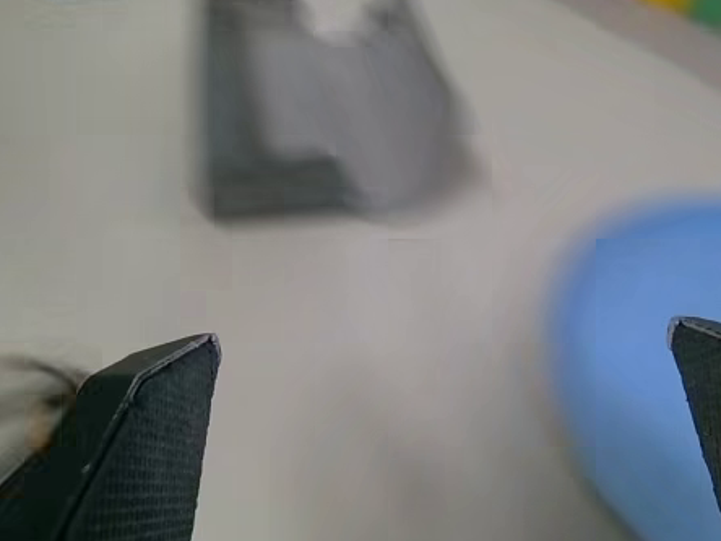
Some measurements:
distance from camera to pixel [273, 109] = 32.0 centimetres.
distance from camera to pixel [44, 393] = 19.2 centimetres.
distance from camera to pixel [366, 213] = 27.5 centimetres.
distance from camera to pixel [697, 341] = 9.2 centimetres.
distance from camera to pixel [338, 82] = 34.8 centimetres.
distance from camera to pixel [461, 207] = 28.6 centimetres.
